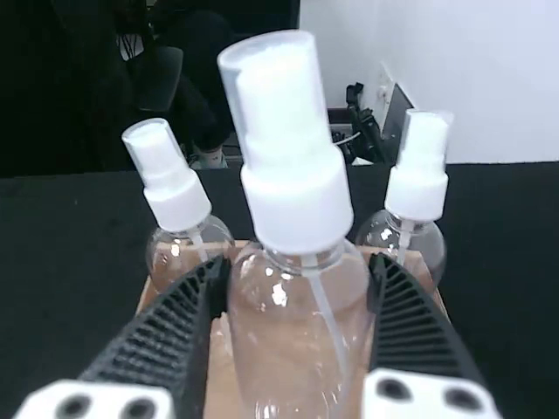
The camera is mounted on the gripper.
What's the z-distance of pixel <233, 403> from the camera? Use cm.
=> 22 centimetres.
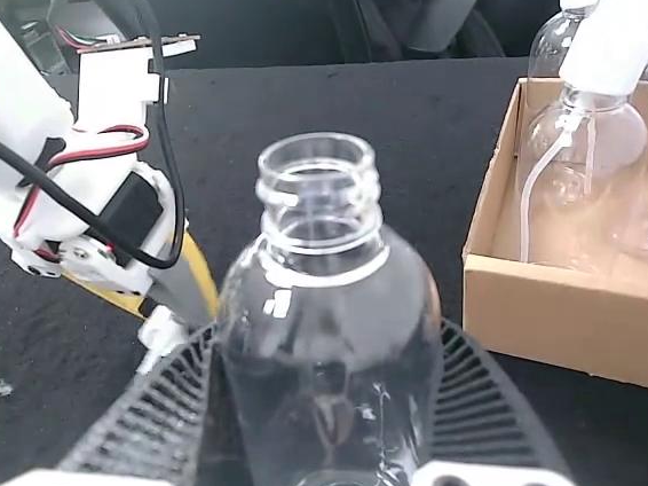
What's the z-distance of pixel <542, 377> from the camera? Use cm.
=> 21 centimetres.
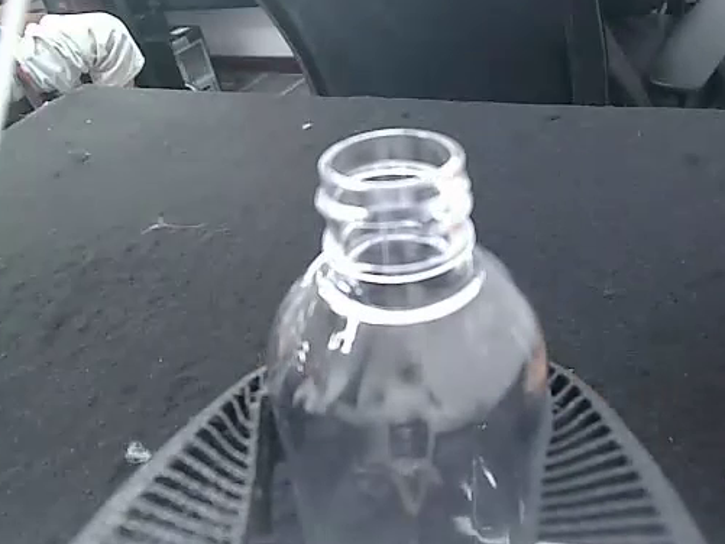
What's the z-distance of pixel <47, 342> from the camera? Use cm.
=> 35 centimetres.
